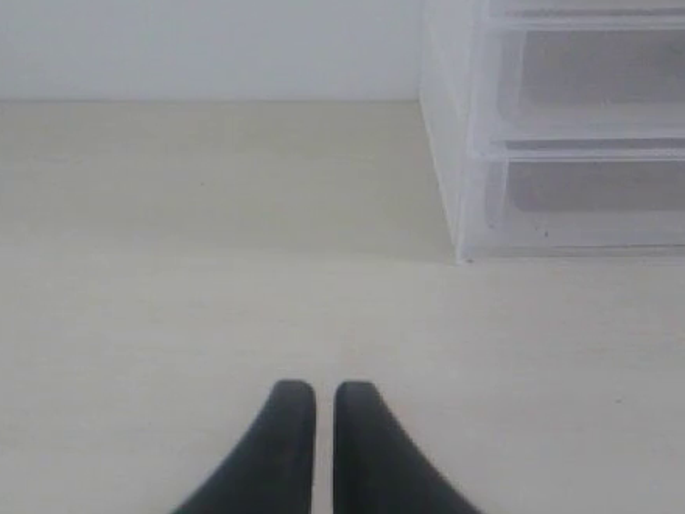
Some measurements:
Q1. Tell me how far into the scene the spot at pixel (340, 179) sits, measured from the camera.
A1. 22.6 in

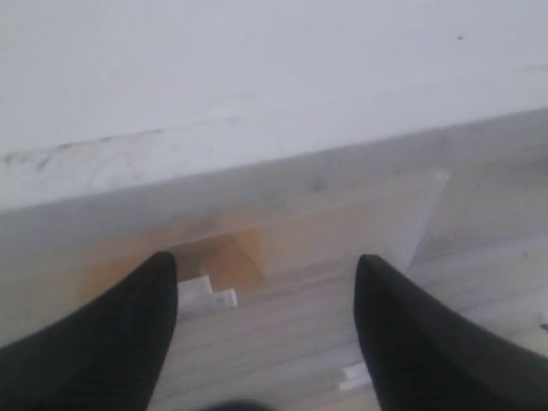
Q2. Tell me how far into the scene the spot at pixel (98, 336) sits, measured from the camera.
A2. 3.3 in

